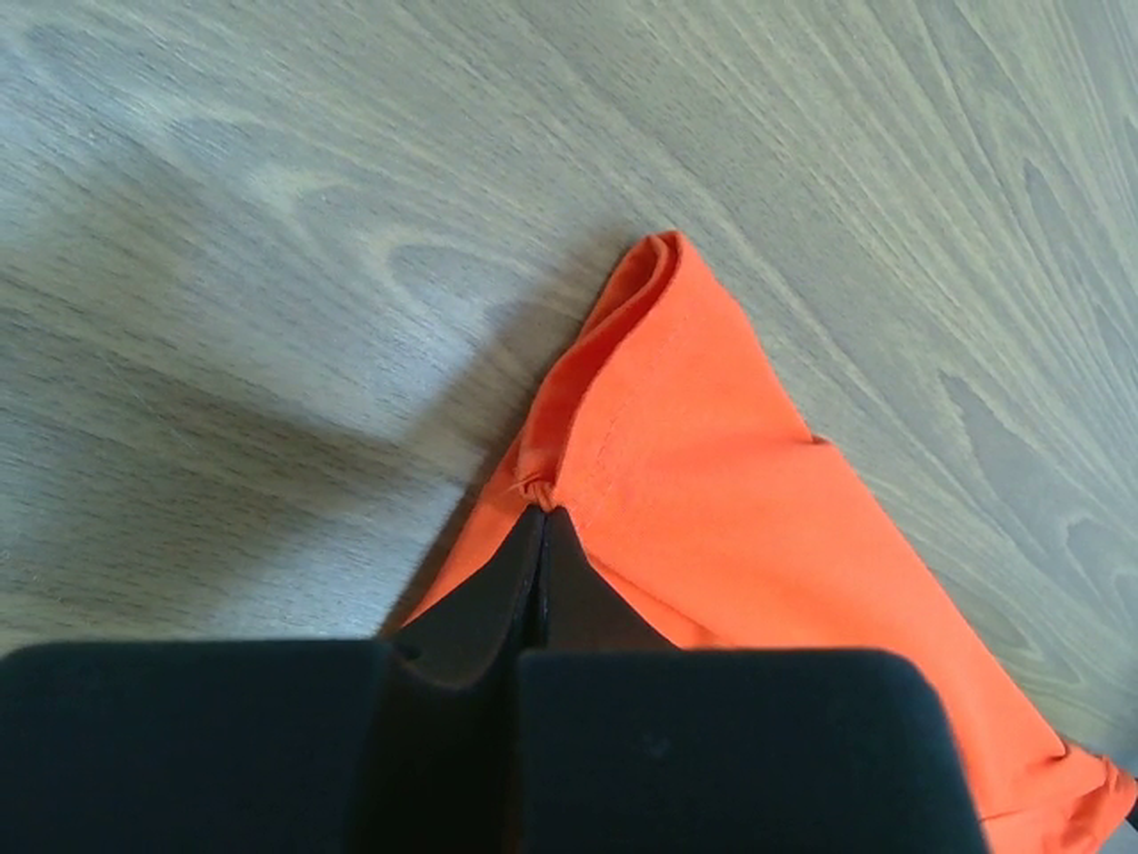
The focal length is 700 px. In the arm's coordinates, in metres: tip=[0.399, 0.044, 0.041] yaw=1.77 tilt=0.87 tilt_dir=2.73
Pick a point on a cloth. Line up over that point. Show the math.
Cloth: at (733, 525)
Spot straight below the gripper: (489, 484)
Offset right in the picture ~ 0.081 m
Offset up in the picture ~ -0.025 m
Picture right, in the arm's axes = (cos(yaw), sin(yaw)) = (cos(1.77), sin(1.77)) = (-0.198, 0.980)
Picture up, in the arm's axes = (-sin(yaw), cos(yaw)) = (-0.980, -0.198)
Move = offset right * picture right + offset up * picture up = 0.081 * (-0.198, 0.980) + (-0.025) * (-0.980, -0.198) = (0.008, 0.084) m
Goal = tip + move = (0.399, 0.044) + (0.008, 0.084) = (0.407, 0.128) m
Length of the move = sqrt(0.008**2 + 0.084**2) = 0.084 m
Lined up before moving (within 0.02 m)? 0.084 >= 0.02, so no
